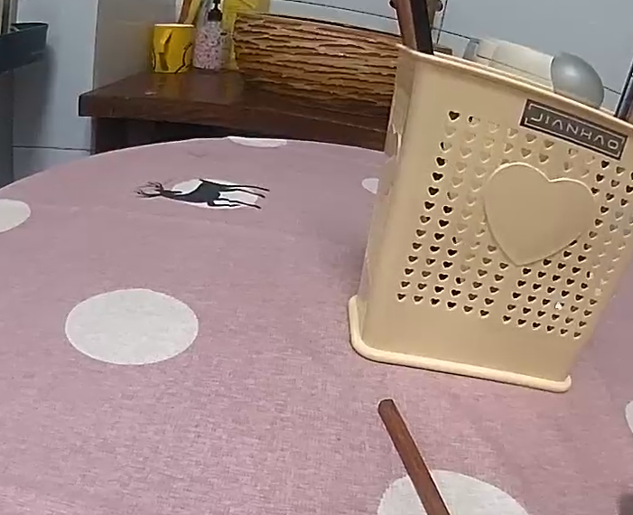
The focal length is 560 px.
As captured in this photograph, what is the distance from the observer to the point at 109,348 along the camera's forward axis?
256 mm

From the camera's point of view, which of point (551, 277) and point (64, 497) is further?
point (551, 277)

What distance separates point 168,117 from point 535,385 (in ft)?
2.346

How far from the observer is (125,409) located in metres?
0.220

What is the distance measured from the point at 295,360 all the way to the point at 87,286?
13.2 centimetres

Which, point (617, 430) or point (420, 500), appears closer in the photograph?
point (420, 500)

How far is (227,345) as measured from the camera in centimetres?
27.5

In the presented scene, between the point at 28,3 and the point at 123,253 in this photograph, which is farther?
the point at 28,3

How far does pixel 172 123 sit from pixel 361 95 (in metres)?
0.299

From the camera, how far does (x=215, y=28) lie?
3.517 ft

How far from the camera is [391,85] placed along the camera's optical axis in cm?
85.5

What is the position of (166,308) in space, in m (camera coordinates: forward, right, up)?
(0.295, -0.082, -0.026)

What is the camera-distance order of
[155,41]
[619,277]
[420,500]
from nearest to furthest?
[420,500] < [619,277] < [155,41]

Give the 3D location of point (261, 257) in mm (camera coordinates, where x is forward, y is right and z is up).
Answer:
(368, -36, 0)

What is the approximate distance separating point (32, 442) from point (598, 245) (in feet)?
0.895

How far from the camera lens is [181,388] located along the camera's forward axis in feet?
0.787

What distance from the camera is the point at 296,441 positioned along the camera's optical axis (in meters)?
0.222

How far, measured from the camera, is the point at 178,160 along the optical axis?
0.533 m

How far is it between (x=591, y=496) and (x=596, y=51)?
1.242m

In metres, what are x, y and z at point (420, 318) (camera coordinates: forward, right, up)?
(0.277, 0.053, -0.030)

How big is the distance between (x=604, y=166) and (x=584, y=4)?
1156mm

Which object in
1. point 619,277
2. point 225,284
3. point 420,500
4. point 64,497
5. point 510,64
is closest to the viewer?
point 64,497

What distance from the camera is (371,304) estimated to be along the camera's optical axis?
27.7cm
